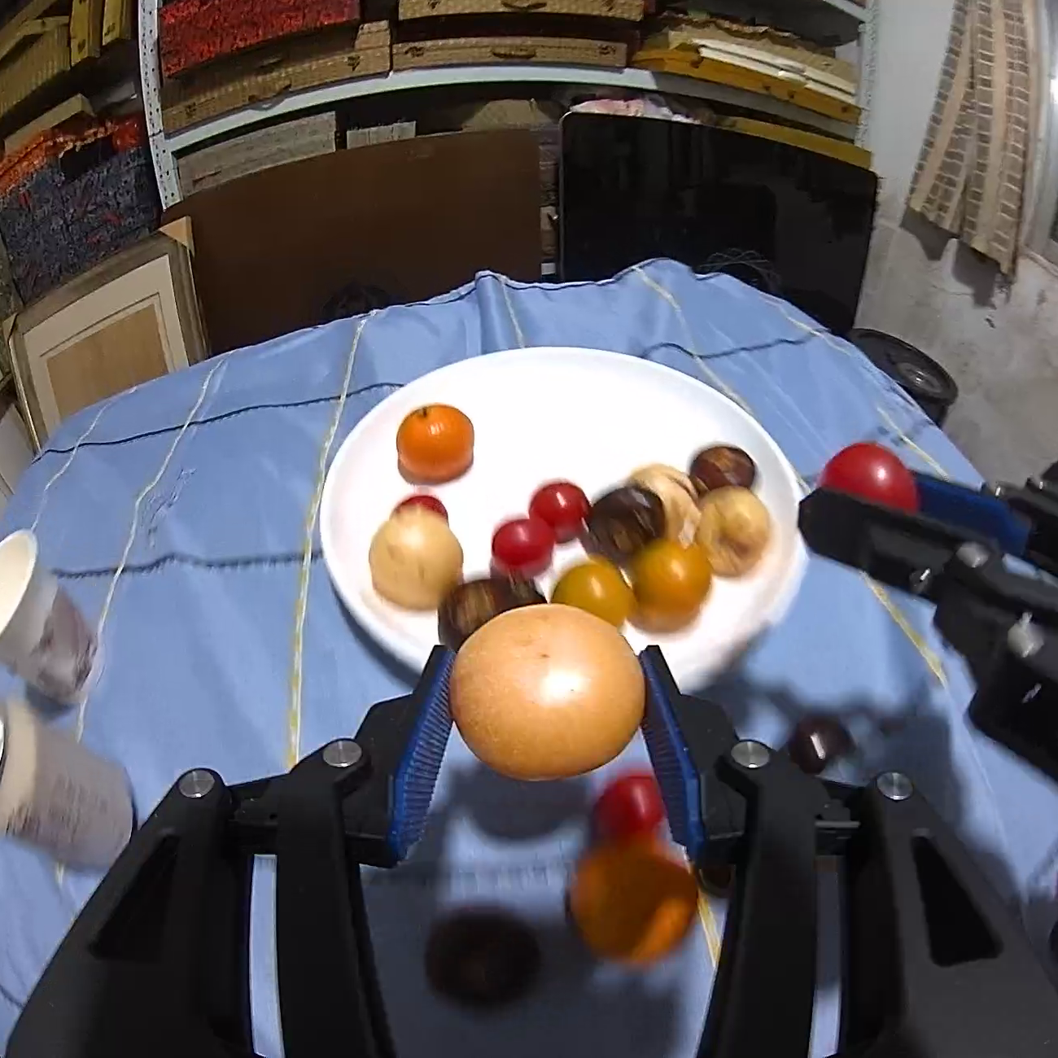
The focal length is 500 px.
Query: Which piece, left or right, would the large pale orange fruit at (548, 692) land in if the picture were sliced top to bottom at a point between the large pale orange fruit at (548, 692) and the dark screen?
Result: Left.
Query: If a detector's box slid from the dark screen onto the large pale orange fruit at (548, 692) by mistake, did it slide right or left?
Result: Left.
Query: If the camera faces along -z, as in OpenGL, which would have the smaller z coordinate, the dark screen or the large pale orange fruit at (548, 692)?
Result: The dark screen.
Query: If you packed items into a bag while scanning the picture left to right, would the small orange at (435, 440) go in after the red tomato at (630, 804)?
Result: No.
